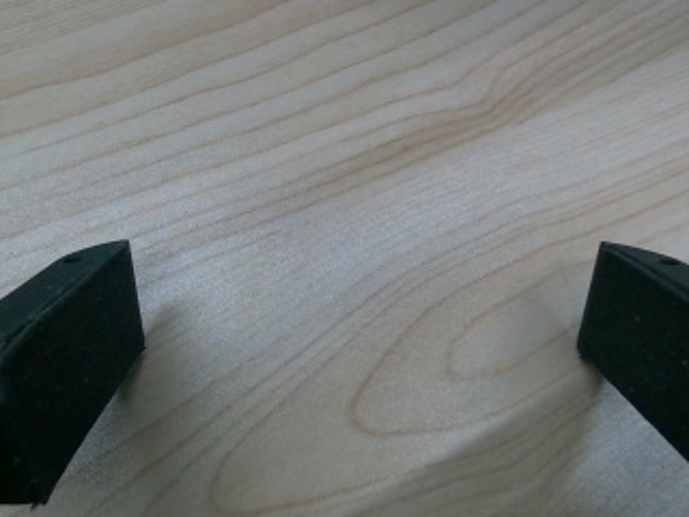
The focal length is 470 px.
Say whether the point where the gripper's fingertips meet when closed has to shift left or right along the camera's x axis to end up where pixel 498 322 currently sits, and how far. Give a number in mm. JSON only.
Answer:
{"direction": "right", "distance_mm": 28}

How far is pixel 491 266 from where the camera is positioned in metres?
0.106

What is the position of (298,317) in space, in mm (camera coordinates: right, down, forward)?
(-10, 12, 98)

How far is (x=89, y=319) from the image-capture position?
67 millimetres

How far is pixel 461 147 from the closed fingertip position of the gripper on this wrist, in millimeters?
42

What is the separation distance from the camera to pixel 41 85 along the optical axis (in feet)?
0.394

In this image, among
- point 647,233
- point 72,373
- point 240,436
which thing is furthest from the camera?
point 647,233

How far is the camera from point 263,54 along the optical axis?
12.8cm

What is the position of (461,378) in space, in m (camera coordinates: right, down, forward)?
(0.023, 0.024, 0.095)

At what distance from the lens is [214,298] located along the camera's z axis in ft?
0.325

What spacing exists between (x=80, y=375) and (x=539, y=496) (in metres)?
0.081

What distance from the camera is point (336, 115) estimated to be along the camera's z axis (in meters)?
0.121

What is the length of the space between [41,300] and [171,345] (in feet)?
0.122

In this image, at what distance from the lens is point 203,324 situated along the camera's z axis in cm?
9.7

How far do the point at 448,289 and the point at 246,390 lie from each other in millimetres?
48

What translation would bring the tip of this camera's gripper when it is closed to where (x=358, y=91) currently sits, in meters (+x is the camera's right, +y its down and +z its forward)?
(-0.001, -0.051, 0.012)

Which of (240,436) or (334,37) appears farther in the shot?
(334,37)

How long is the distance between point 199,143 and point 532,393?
0.095 meters

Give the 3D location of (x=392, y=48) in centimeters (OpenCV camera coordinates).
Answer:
(1.3, -5.9, 13.1)

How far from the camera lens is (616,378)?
0.081 meters

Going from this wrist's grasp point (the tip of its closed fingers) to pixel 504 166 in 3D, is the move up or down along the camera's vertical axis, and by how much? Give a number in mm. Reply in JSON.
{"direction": "up", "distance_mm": 29}

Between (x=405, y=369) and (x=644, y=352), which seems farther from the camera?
(x=405, y=369)

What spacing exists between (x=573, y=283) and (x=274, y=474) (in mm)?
75

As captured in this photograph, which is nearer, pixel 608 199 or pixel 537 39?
pixel 608 199

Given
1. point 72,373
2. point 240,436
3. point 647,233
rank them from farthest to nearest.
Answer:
point 647,233 > point 240,436 > point 72,373

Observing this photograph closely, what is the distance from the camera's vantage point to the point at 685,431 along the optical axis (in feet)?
0.223

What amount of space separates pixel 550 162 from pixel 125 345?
105 mm
